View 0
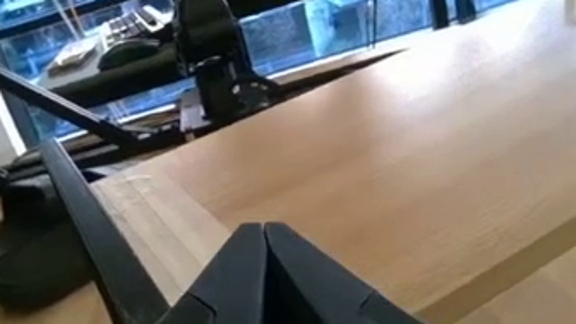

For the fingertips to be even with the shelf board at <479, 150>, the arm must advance 116 millimetres.
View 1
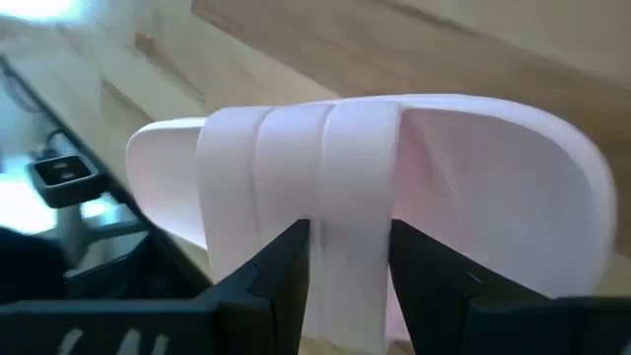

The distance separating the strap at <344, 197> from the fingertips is 14 millimetres.
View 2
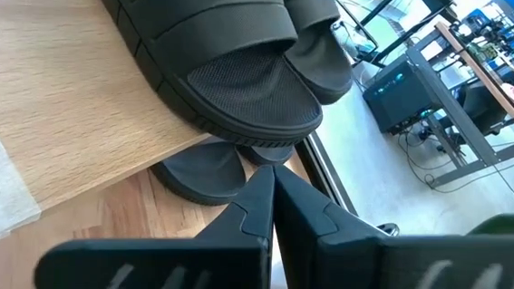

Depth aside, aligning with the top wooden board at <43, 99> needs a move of 102 millimetres to the left and 22 millimetres up.
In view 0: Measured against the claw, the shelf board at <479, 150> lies right.
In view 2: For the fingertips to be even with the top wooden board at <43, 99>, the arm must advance 30 millimetres.
